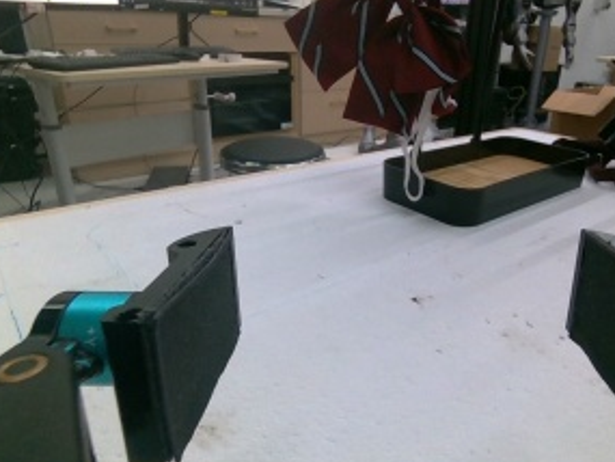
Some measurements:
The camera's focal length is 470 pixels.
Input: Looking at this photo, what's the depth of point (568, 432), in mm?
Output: about 163 millimetres
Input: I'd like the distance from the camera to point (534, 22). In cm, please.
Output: about 337.0 centimetres
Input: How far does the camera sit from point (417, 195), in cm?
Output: about 35.7 centimetres
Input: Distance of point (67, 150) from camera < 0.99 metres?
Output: no
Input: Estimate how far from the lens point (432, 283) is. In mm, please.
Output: about 264 millimetres
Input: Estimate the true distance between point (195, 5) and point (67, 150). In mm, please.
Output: about 702 millimetres
